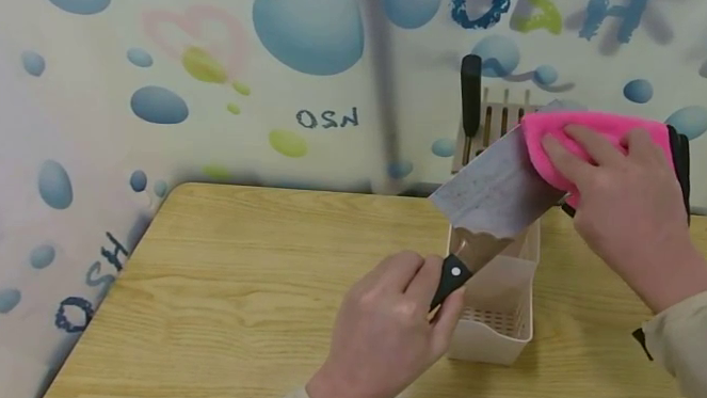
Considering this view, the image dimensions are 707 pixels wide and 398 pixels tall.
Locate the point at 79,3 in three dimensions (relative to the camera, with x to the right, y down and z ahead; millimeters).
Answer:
(-281, -226, 562)

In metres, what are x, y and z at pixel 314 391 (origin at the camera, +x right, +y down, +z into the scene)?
(-0.026, 0.150, 0.369)

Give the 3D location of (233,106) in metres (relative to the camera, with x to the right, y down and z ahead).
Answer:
(-0.151, -0.132, 0.673)

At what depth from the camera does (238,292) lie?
2.199 feet

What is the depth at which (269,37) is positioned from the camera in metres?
0.565

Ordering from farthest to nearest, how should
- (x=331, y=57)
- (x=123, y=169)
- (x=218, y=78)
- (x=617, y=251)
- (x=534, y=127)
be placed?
(x=123, y=169)
(x=218, y=78)
(x=331, y=57)
(x=534, y=127)
(x=617, y=251)

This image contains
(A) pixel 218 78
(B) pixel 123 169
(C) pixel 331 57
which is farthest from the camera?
(B) pixel 123 169

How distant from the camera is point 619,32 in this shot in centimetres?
48.6

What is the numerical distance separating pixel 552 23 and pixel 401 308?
1.240 feet

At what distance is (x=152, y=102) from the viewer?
0.675 m

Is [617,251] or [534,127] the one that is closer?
[617,251]

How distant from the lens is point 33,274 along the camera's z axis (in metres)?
0.586

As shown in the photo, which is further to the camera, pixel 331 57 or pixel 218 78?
pixel 218 78

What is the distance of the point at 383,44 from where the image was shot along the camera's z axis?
542mm

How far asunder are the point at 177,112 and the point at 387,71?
0.955 ft

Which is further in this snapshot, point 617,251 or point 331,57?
point 331,57

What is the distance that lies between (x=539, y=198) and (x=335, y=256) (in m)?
0.325

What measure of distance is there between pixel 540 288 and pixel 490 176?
0.817 ft

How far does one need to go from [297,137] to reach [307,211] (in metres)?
0.124

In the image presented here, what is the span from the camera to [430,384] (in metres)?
0.562

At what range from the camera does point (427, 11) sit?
50.6 centimetres

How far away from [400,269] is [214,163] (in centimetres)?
49.6

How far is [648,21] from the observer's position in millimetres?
467
